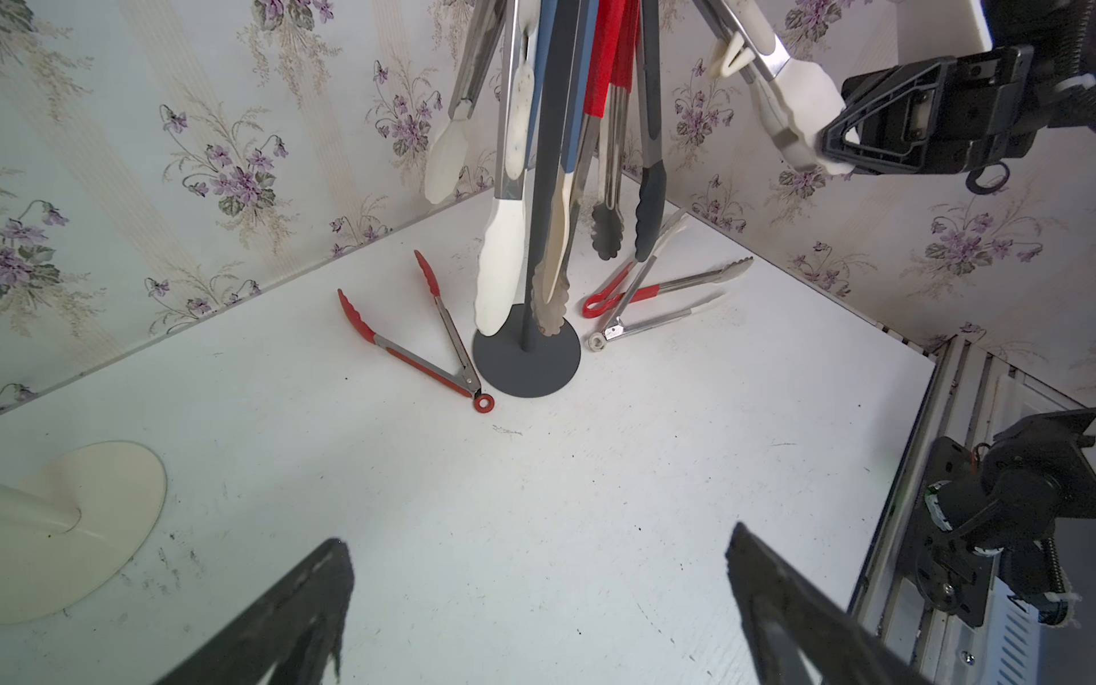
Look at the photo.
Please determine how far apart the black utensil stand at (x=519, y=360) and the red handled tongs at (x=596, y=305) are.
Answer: They're about 14.8 centimetres apart.
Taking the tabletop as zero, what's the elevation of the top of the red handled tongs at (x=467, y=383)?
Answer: It reaches 1.7 centimetres.
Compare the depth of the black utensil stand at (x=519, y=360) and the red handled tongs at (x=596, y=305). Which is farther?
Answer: I think the red handled tongs.
